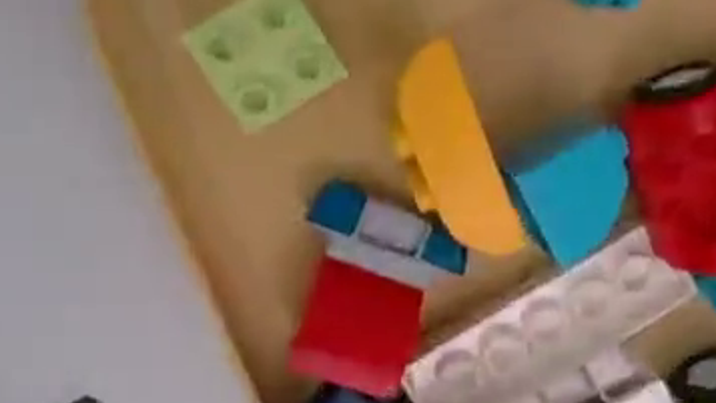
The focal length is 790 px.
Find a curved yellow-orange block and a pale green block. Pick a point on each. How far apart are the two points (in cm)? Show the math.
Curved yellow-orange block: pixel (454, 147), depth ≈ 21.2 cm
Pale green block: pixel (265, 55), depth ≈ 21.1 cm
Gap in the image plane ≈ 5.6 cm
Depth gap = 21.2 - 21.1 = 0.1 cm
Total distance = √(gap in the image plane² + depth gap²) = √(5.6² + 0.1²) = 5.6 cm
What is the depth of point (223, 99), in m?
0.211
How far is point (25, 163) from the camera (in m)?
0.224
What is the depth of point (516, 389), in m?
0.248
